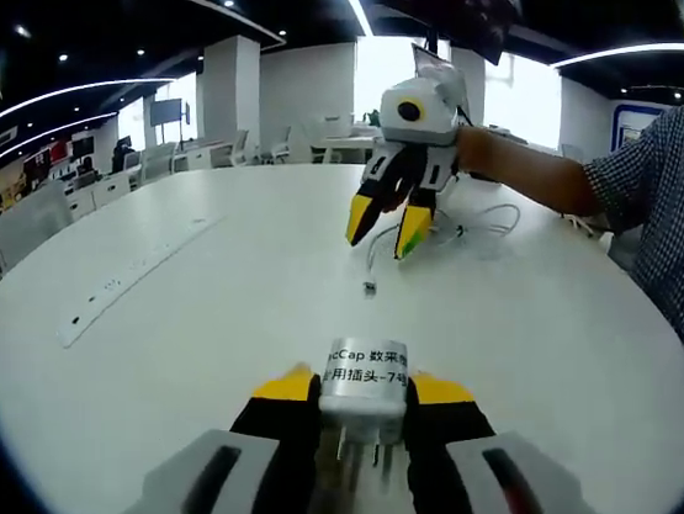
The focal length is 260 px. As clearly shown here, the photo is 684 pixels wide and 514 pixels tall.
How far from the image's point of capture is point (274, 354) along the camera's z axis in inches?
6.03

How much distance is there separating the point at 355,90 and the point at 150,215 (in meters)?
4.445

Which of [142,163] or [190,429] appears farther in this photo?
[142,163]

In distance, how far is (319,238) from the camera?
29.7 centimetres

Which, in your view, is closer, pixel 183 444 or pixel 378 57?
pixel 183 444

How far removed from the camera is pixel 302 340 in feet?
0.537

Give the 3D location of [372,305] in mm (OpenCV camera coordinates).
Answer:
(23, 36, 194)

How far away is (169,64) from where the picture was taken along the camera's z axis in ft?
10.097

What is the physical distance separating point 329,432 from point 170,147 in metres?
2.948

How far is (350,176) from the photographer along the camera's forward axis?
59.1cm

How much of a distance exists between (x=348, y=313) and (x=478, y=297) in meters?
0.110

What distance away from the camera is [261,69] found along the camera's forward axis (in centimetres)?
388.9

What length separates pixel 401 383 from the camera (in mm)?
90

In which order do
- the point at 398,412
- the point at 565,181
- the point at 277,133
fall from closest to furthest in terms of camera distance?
the point at 398,412, the point at 565,181, the point at 277,133

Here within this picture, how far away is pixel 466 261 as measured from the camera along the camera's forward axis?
0.802 ft

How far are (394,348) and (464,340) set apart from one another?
0.271 feet

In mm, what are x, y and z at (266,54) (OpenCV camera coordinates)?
(-1496, -3834, 3713)

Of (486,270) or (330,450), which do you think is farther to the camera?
(486,270)

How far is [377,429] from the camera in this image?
0.083m

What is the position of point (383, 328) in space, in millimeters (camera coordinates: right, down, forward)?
(28, 49, 173)

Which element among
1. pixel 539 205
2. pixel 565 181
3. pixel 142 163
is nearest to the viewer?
pixel 565 181

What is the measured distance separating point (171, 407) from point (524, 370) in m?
0.217

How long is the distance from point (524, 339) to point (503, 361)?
0.103 ft
